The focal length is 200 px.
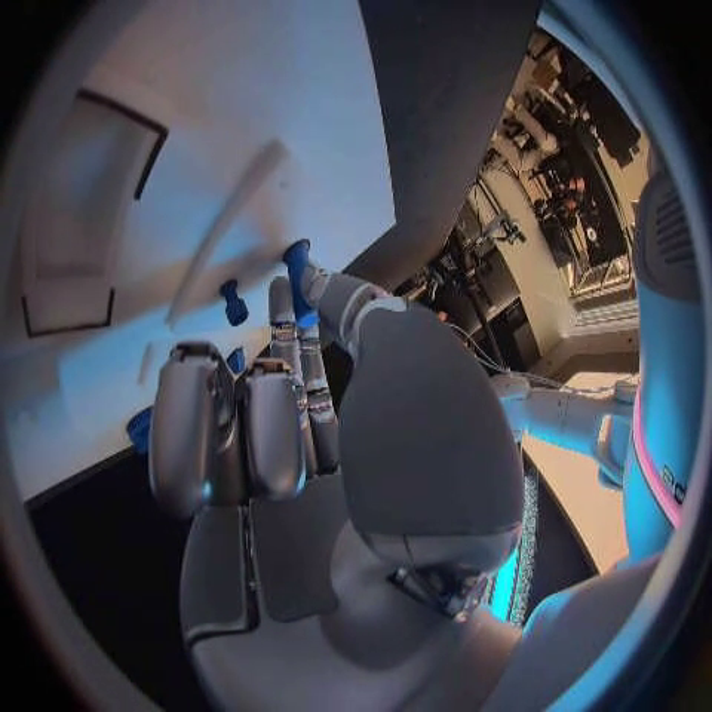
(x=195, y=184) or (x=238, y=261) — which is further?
(x=238, y=261)

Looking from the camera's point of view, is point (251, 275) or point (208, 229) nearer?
point (208, 229)

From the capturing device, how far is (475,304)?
0.57 m

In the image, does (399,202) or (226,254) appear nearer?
(226,254)

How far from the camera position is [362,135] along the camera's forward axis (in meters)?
0.09

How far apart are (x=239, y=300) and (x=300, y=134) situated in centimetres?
8.1

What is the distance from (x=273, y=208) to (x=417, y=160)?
0.407ft

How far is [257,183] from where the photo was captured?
7.3cm

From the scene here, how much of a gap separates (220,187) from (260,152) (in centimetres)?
2.1

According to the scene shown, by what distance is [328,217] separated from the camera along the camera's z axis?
131mm

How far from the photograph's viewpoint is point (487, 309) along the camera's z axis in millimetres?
1179

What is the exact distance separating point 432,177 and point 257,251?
0.18m

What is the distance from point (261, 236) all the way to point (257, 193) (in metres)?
0.03

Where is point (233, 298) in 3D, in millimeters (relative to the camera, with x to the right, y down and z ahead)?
(-71, -27, 107)

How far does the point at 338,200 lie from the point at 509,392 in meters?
0.44

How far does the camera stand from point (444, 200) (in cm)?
23.5

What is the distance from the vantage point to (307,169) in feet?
0.28

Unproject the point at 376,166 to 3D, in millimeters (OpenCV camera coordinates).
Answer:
(17, -103, 113)

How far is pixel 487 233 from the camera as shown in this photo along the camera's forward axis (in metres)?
1.05

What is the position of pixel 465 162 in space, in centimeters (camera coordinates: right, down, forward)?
(13.3, -18.0, 16.9)

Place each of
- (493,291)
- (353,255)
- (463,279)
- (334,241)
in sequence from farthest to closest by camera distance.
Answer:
(493,291), (463,279), (353,255), (334,241)

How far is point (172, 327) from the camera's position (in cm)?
10.1

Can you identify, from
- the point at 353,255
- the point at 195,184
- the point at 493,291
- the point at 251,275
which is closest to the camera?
the point at 195,184
